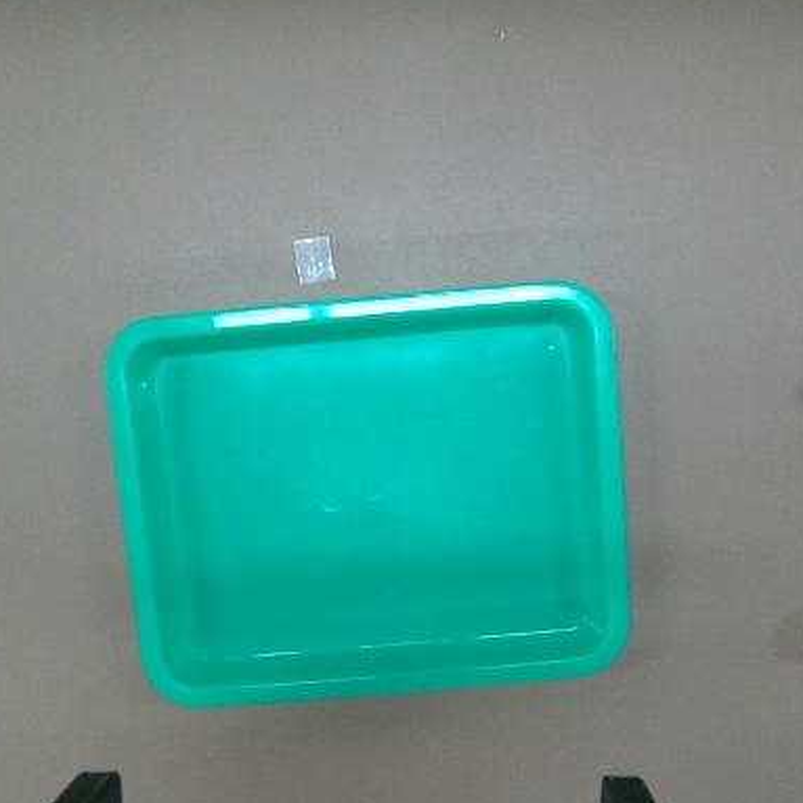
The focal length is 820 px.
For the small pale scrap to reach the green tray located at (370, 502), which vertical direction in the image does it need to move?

Down

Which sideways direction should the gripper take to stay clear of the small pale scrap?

Right

